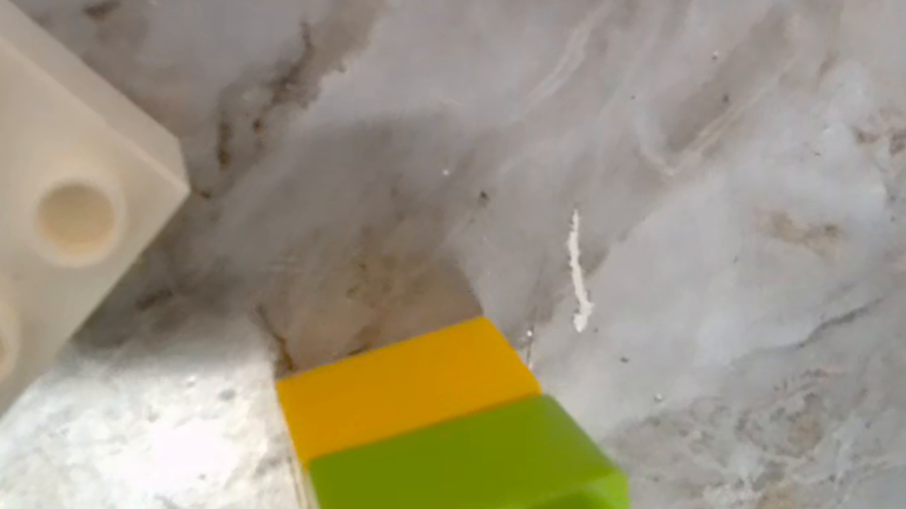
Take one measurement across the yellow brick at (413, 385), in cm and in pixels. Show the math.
True span ≈ 3.0 cm
Opposite edges: (287, 424), (516, 354)
Span in the image = √((516 − 287)² + (424 − 354)²) = 239 px
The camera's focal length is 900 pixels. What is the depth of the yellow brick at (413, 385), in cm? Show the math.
Distance from the camera = focal length × true span ÷ span in the image = 900 × 3.0 ÷ 239 = 11.3 cm
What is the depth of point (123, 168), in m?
0.089
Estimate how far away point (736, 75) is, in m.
0.132
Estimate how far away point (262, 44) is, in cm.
10.9
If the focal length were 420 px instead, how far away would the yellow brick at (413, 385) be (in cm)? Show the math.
Distance from the camera = focal length × true span ÷ span in the image = 420 × 3.0 ÷ 239 = 5.3 cm
